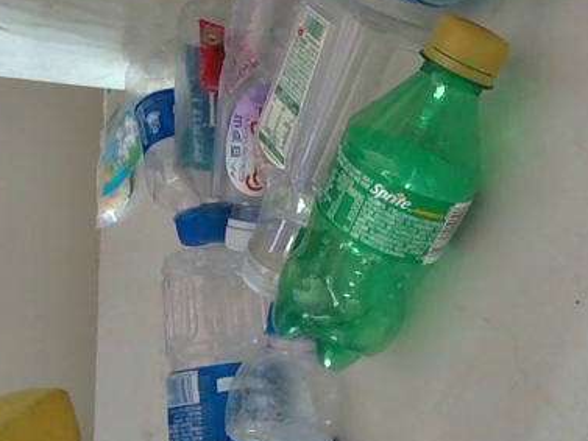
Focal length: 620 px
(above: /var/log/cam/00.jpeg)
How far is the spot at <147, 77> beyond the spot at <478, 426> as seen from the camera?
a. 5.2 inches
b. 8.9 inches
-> b.
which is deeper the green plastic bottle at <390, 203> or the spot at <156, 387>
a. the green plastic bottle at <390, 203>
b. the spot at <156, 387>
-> b.
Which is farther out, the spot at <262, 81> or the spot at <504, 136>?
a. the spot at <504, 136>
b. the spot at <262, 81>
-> b.
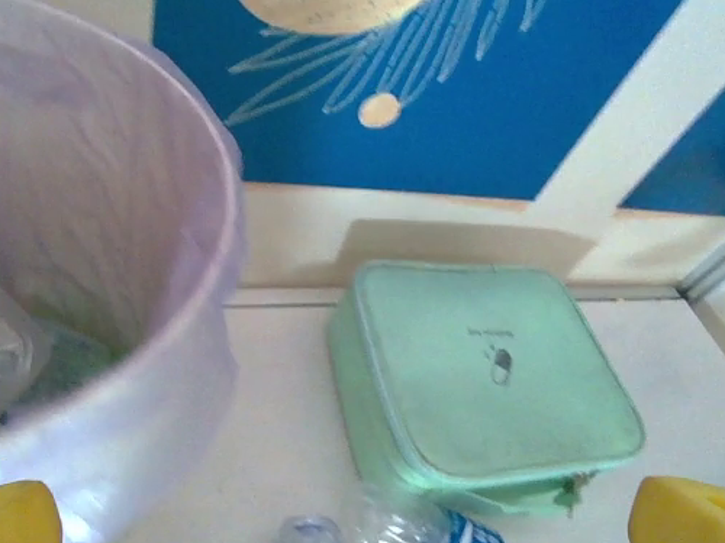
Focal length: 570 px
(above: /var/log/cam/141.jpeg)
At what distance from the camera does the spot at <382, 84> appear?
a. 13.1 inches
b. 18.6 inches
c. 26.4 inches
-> b.
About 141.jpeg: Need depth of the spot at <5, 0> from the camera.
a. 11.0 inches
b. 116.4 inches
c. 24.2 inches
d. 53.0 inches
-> a.
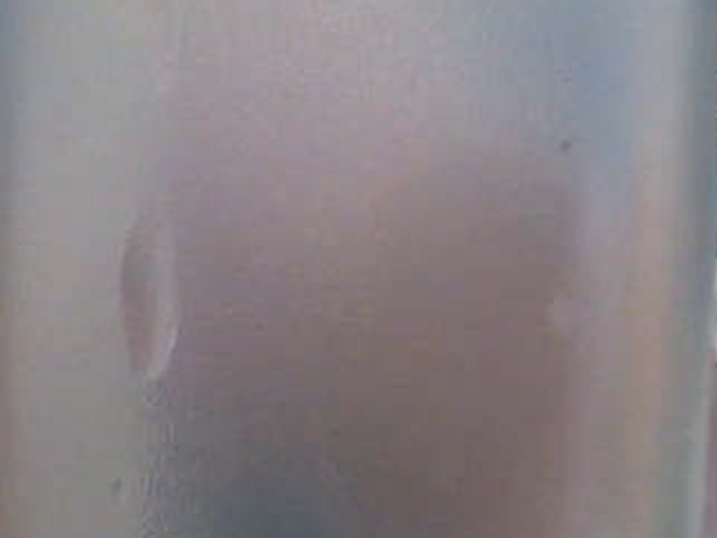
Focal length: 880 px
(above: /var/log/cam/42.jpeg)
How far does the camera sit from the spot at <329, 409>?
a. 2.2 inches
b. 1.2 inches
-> a.
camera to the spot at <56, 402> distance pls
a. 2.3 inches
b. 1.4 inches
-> a.
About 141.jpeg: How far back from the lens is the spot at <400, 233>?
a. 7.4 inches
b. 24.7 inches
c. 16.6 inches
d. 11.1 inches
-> b.
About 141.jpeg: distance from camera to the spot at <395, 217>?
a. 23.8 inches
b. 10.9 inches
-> a.
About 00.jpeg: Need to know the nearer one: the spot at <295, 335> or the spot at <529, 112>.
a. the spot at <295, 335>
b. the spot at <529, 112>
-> b.
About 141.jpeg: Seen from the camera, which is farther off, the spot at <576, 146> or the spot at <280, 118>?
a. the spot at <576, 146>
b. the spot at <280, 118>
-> a.
